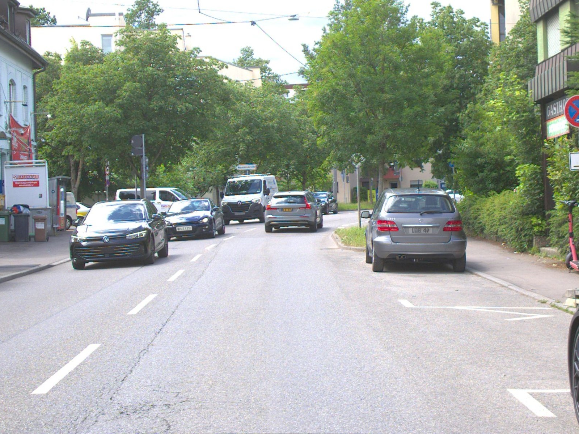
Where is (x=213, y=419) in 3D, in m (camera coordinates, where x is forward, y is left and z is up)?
(8.09, 0.50, -1.31)

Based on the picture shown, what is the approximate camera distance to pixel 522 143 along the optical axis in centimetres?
2770

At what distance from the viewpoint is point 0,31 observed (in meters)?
45.9

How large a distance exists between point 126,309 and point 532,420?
27.9ft

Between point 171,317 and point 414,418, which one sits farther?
point 171,317

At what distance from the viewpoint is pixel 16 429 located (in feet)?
25.9

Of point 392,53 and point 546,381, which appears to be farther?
point 392,53

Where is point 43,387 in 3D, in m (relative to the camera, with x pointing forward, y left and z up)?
(9.49, 1.89, -1.30)

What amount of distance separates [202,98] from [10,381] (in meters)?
47.0

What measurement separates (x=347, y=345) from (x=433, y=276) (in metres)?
9.99

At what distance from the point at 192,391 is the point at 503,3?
5604cm

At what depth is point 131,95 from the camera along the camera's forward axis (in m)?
55.1

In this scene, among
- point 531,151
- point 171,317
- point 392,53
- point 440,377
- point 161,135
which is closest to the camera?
point 440,377

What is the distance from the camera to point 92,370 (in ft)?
34.0

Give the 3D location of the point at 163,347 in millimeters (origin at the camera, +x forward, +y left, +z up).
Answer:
(11946, 1219, -1245)

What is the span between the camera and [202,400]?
881cm

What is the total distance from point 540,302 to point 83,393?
9.01m

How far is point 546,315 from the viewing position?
49.4 ft

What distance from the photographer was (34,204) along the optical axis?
42696mm

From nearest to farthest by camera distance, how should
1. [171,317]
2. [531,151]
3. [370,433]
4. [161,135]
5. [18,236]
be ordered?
1. [370,433]
2. [171,317]
3. [531,151]
4. [18,236]
5. [161,135]

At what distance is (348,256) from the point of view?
1089 inches

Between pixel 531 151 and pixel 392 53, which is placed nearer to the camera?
pixel 531 151

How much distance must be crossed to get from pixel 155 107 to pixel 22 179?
425 inches
